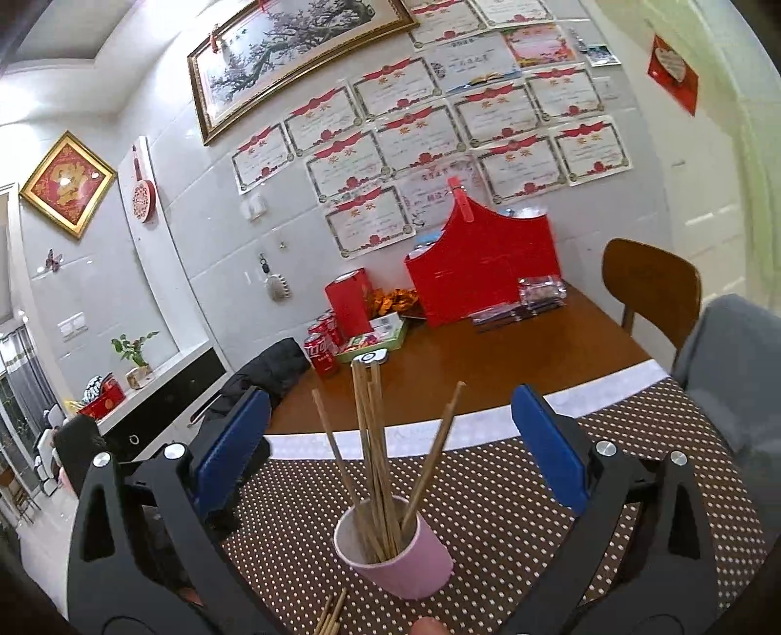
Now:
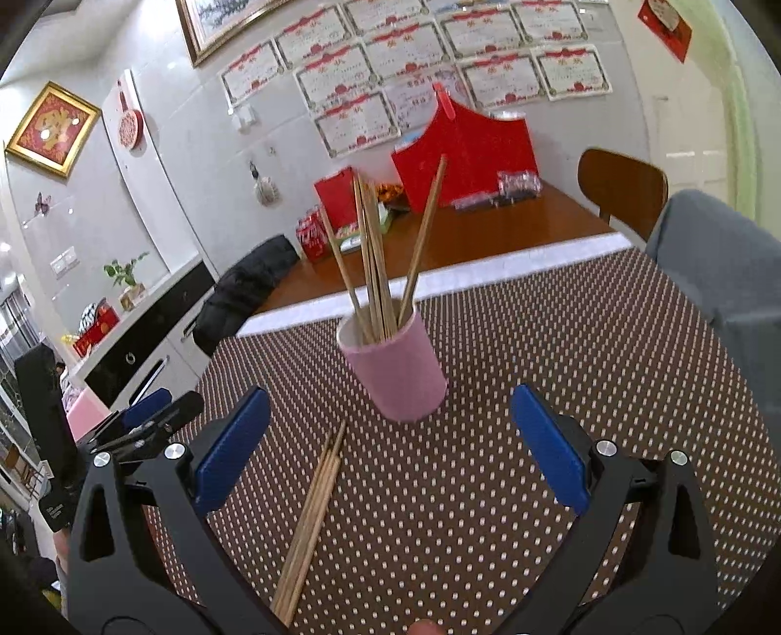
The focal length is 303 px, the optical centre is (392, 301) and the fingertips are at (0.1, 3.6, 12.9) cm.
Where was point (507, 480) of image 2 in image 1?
out of view
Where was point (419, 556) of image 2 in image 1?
out of view
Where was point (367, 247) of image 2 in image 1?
[368, 453]
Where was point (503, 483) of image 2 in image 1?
out of view
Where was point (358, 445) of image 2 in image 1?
[357, 614]
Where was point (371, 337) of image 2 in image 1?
[374, 538]
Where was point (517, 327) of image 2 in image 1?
[533, 503]
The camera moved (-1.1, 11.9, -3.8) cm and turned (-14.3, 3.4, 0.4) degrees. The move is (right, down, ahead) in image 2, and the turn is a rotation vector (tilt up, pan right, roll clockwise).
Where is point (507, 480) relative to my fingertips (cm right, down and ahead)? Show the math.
Same point in image 1: out of view, so can't triangulate
Depth ≈ 20.5 cm
Right of the camera ≈ 9.5 cm
Down from the camera ≈ 14.8 cm
Offset = (right, down, depth) − fingertips = (9.5, 14.8, 20.5) − (0.1, 3.6, 12.9) = (9.4, 11.2, 7.6) cm
Between the fingers? no
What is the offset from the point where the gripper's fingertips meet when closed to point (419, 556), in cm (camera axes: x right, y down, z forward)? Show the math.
Same point in image 1: out of view, so can't triangulate
Depth ≈ 17.4 cm
Right of the camera ≈ 2.1 cm
Down from the camera ≈ 20.0 cm
Offset = (right, down, depth) − fingertips = (2.1, 20.0, 17.4) − (0.1, 3.6, 12.9) = (2.0, 16.4, 4.5) cm
Between the fingers? no
